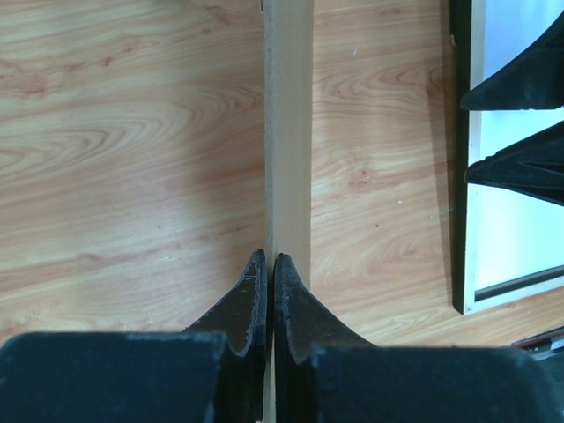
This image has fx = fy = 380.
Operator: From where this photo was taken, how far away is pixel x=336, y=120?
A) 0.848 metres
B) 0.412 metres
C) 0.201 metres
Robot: B) 0.412 metres
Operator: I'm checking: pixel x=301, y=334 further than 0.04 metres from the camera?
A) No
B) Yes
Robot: B) Yes
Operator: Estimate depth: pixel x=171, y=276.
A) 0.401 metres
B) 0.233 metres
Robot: A) 0.401 metres
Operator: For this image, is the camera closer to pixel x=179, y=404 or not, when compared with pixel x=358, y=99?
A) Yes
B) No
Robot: A) Yes
